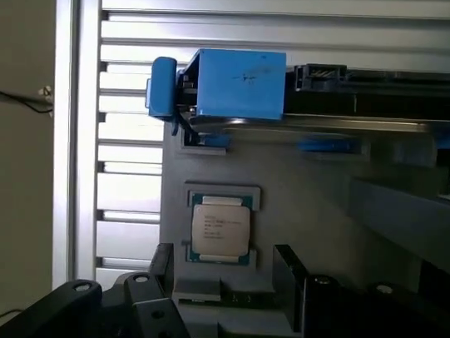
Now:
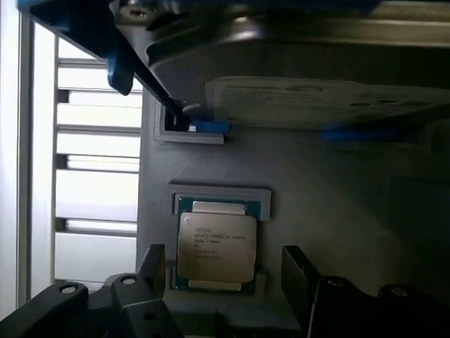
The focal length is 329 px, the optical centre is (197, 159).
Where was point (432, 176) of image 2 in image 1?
[380, 176]
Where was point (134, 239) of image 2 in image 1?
[157, 226]
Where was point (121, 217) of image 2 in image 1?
[148, 209]
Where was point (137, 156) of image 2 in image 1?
[160, 163]
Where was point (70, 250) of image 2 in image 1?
[108, 234]
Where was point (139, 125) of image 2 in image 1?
[161, 139]
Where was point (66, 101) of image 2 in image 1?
[104, 120]
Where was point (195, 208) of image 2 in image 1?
[204, 201]
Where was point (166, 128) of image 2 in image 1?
[185, 144]
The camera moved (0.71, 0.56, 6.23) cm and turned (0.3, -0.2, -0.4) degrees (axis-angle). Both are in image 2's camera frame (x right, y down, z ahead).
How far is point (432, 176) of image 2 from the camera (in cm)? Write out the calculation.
Same point in image 1: (380, 176)
Lens distortion: small
Corrected for the turn = (380, 176) rotated by (-0.3, 0.2, 0.4) degrees = (381, 179)
Disparity in x = 381 - 432 = -51 px
Pixels from centre = 381 - 197 = 184 px
Depth = (focal length · move right - pixels from centre · move ahead) / disparity = (329 · 0.71 - 184 · 6.23) / (-51) = (233.59 - 1146.32) / (-51) = -912.73 / (-51) = 17.9 cm
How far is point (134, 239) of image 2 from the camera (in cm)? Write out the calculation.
Same point in image 1: (157, 226)
Lens distortion: small
Corrected for the turn = (157, 226) rotated by (-0.3, 0.2, 0.4) degrees = (158, 227)
Disparity in x = 158 - 134 = 24 px
Pixels from centre = 158 - 197 = -39 px
Depth = (focal length · move right - pixels from centre · move ahead) / disparity = (329 · 0.71 - (-39) · 6.23) / 24 = (233.59 - (-242.97)) / 24 = 476.56 / 24 = 19.9 cm
